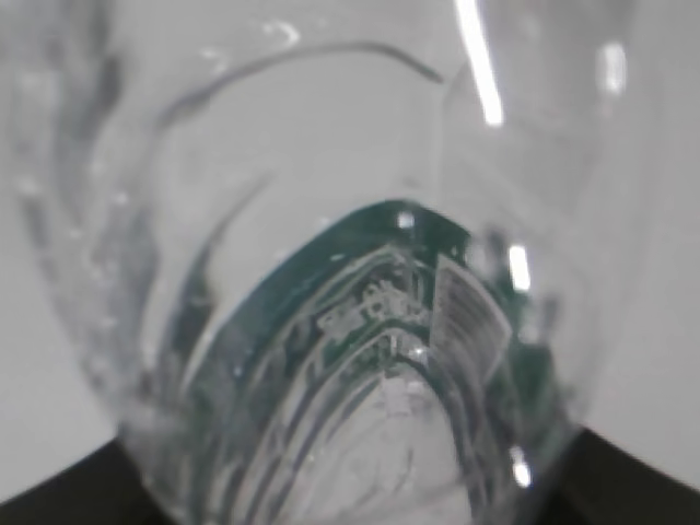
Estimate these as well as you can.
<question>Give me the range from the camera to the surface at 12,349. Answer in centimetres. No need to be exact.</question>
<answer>32 cm</answer>
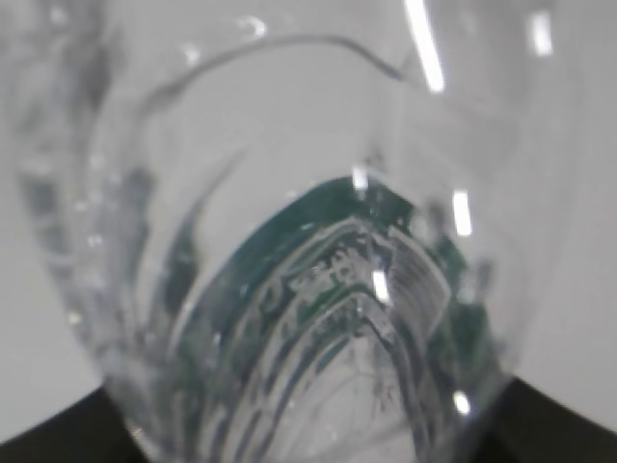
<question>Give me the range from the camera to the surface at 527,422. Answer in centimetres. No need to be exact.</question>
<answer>7 cm</answer>
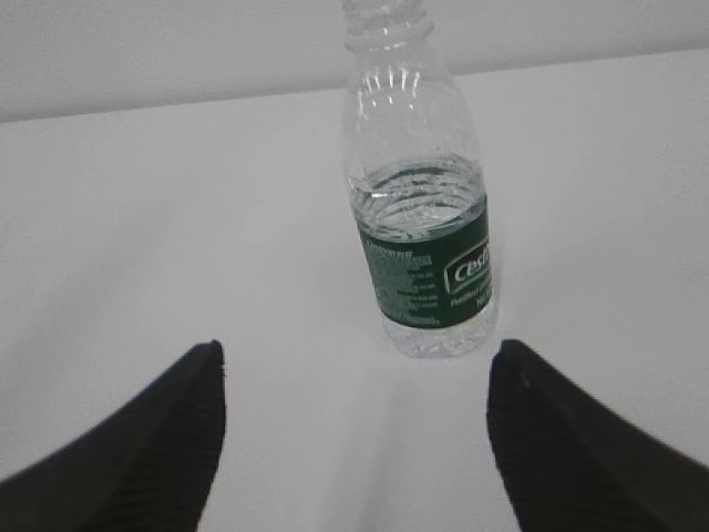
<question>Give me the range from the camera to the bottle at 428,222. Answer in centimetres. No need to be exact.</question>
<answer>22 cm</answer>
